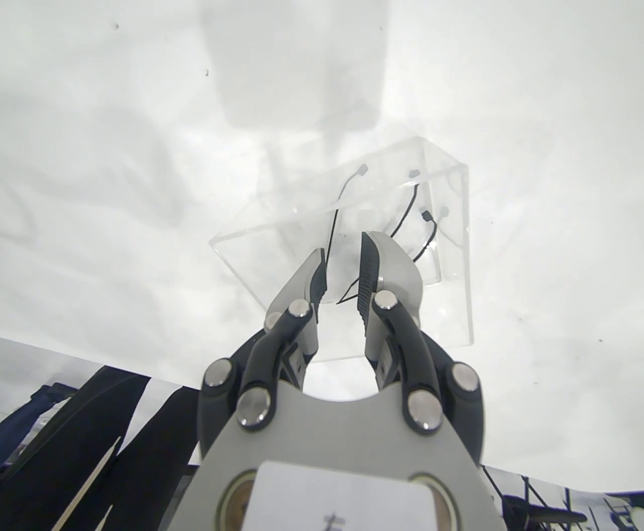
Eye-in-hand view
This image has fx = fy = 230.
So is the spot at pixel <212, 212> further from the camera than 6.6 cm, would you say?
(1) Yes (2) No
1
So is the spot at pixel <349, 136> further from the camera than 4 cm, would you say?
(1) No (2) Yes
2
So is the spot at pixel <601, 27> further from the camera than 3 cm, would you say?
(1) Yes (2) No
1
So is the spot at pixel <385, 37> further from the camera than 4 cm, would you say?
(1) No (2) Yes
2
So is the spot at pixel <298, 231> further from the camera than 30 cm, would you say?
(1) Yes (2) No
2
So is the spot at pixel <600, 360> further from the camera than 40 cm, would you say?
(1) No (2) Yes
1
Looking at this photo, what's the depth of the spot at pixel <105, 390>?
(1) 60.9 cm (2) 33.6 cm
1
